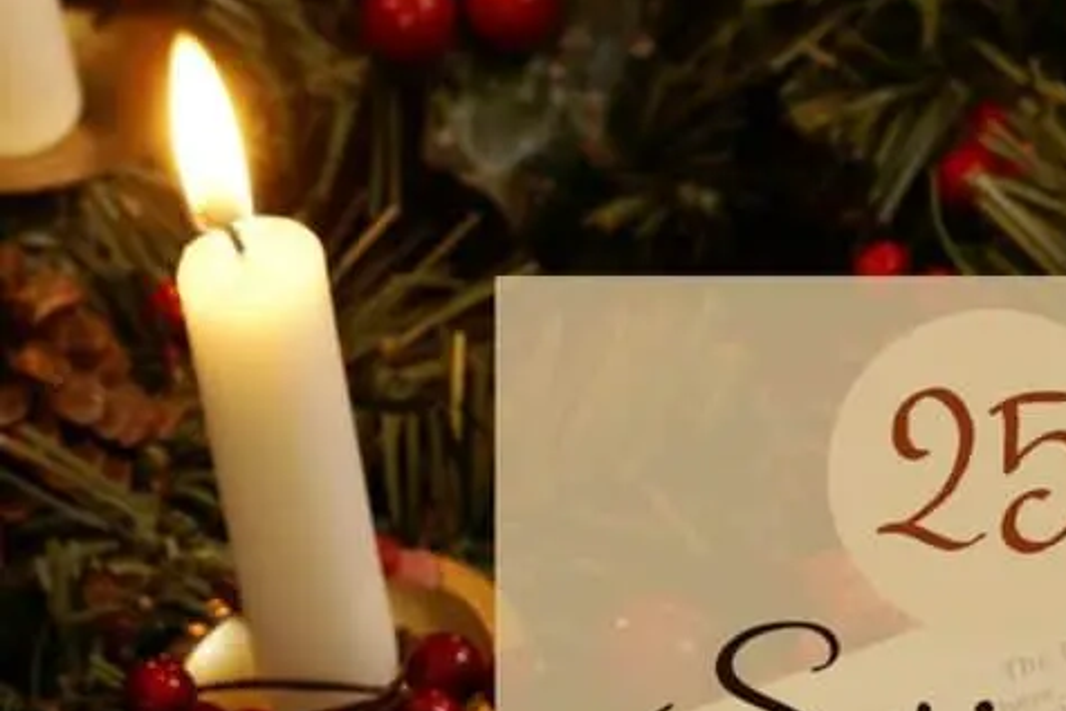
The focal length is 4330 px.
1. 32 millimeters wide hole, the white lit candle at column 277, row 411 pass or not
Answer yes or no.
Yes
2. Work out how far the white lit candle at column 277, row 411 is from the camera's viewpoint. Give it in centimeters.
63.3 centimeters
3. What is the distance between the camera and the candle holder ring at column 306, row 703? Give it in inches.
25.6 inches
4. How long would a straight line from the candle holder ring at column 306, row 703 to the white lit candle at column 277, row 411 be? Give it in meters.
0.046 meters
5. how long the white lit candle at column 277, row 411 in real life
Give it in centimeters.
9.7 centimeters
